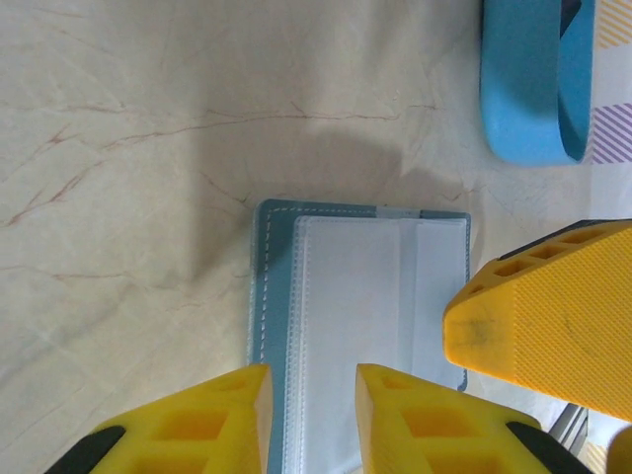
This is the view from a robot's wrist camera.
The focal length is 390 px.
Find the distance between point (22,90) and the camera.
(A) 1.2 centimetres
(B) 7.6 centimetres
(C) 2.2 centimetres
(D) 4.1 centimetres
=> (B)
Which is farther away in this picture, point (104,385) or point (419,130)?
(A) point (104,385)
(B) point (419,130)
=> (B)
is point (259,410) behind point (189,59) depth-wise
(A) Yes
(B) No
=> (B)
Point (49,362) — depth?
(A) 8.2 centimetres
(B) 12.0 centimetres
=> (A)
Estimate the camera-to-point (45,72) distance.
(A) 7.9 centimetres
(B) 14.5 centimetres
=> (A)
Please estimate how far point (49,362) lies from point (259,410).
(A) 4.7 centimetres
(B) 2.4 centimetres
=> (A)
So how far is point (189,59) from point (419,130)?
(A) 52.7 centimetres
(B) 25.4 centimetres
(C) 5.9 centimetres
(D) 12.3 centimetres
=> (D)
